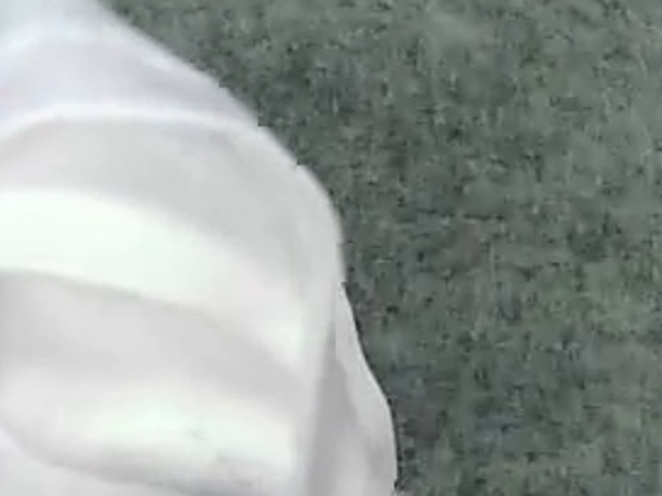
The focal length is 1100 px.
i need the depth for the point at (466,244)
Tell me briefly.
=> In camera coordinates, the point at (466,244) has a depth of 25 centimeters.
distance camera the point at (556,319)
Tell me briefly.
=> From the viewpoint of this photo, the point at (556,319) is 25 centimeters away.
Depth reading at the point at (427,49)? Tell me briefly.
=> The point at (427,49) sits 26 centimeters from the camera.
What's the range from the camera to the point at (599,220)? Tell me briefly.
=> The estimated depth of the point at (599,220) from the camera is 26 centimeters.
